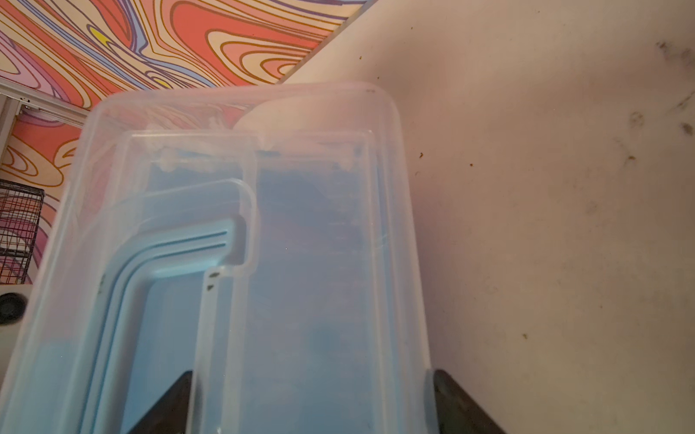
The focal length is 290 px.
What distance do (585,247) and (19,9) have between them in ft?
2.301

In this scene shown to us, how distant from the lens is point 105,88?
537mm

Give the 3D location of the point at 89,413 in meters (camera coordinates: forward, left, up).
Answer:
(0.090, 0.091, -0.066)

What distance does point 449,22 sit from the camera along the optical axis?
22.1 cm

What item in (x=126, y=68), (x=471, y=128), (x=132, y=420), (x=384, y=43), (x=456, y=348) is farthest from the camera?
(x=126, y=68)

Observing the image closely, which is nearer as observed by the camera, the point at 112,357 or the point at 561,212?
the point at 112,357

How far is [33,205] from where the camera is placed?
20.86 inches

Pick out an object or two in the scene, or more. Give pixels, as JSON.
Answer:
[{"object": "clear lid", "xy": [253, 152]}]

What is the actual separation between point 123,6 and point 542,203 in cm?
52.3

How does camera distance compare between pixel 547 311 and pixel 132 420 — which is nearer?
pixel 132 420

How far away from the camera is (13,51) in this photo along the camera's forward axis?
451 millimetres

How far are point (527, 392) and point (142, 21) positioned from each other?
55.7cm

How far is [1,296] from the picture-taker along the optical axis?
6.76 inches

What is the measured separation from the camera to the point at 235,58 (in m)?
0.436

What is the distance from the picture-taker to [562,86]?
0.528 feet

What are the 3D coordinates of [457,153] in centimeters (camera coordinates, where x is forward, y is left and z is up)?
(19.2, -6.7, 3.7)

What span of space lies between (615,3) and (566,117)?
0.167 ft

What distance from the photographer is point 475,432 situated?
0.072 m
